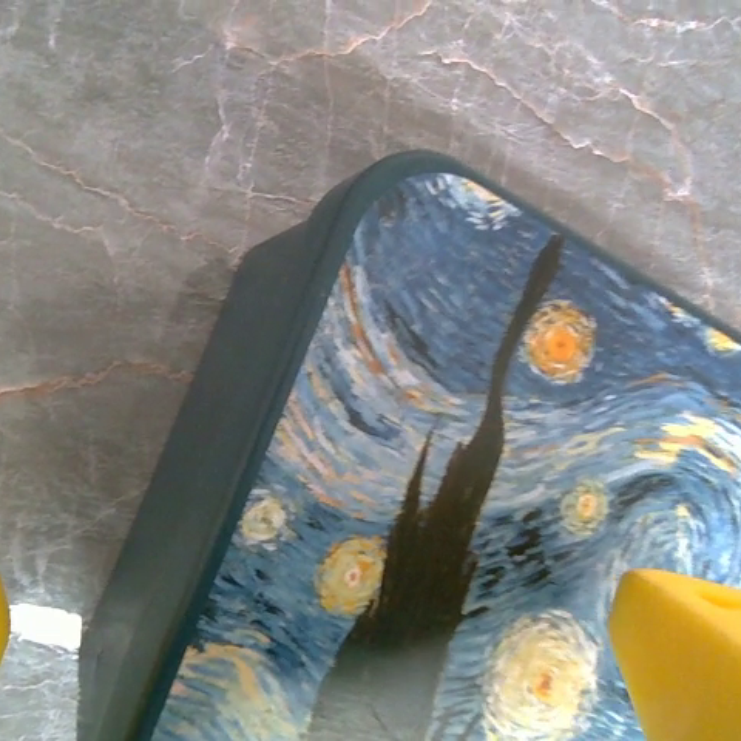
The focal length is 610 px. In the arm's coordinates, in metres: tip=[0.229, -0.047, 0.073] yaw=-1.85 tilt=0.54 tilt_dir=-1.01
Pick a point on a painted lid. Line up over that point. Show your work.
Painted lid: pixel (476, 511)
Spot straight below the gripper: (307, 596)
Error right in the image ~ 0.023 m
Error up in the image ~ 0.014 m
Image right, in the arm's axes = (cos(yaw), sin(yaw)) = (cos(-1.85), sin(-1.85)) = (-0.276, -0.961)
Image up, in the arm's axes = (-sin(yaw), cos(yaw)) = (0.961, -0.276)
Move = error right * image right + error up * image up = 0.023 * (-0.276, -0.961) + 0.014 * (0.961, -0.276) = (0.007, -0.026) m
Goal = tip + move = (0.229, -0.047) + (0.007, -0.026) = (0.236, -0.073) m
Distance to move = sqrt(0.007**2 + (-0.026)**2) = 0.027 m
Lined up already (within 0.02 m)? 0.027 >= 0.02, so no
